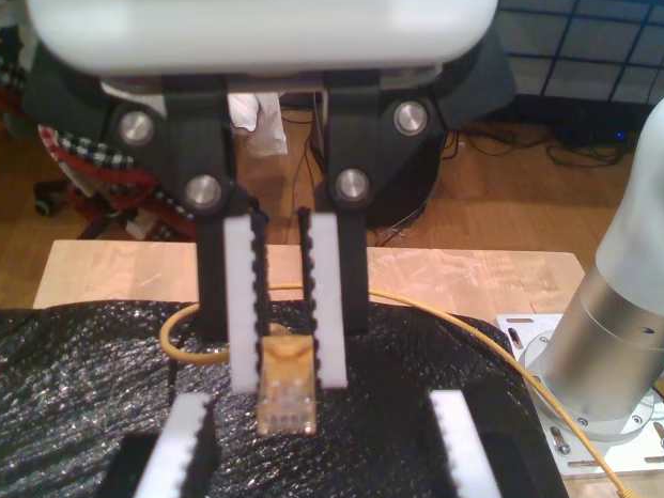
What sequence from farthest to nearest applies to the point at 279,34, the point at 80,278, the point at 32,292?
1. the point at 32,292
2. the point at 80,278
3. the point at 279,34

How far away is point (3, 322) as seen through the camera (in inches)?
20.65

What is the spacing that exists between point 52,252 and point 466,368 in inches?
17.67

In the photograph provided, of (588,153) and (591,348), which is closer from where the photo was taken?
(591,348)

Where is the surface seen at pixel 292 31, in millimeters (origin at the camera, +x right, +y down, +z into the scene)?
(-7, -39, 117)

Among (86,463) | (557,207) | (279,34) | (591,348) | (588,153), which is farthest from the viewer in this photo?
(588,153)

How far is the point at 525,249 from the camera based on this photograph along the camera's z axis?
2.00 meters

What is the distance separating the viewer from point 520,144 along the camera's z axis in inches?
96.44

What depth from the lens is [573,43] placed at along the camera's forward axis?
2.36 metres

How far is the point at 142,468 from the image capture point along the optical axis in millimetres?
116

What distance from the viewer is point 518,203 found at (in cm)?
217.5

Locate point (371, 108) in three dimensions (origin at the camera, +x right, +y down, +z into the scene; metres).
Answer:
(0.008, -0.029, 0.137)

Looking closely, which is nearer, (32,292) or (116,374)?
(116,374)

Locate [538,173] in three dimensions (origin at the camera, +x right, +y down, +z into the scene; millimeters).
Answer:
(730, -267, 2320)

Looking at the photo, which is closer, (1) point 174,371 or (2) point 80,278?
(1) point 174,371

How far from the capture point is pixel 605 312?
1.770 ft

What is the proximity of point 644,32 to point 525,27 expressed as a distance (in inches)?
17.43

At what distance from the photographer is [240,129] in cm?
133.6

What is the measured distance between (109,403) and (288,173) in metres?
1.67

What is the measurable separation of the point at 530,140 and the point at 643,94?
0.47 metres

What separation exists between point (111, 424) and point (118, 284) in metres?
0.23

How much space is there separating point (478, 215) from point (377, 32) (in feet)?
6.67

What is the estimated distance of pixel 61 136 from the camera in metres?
1.04
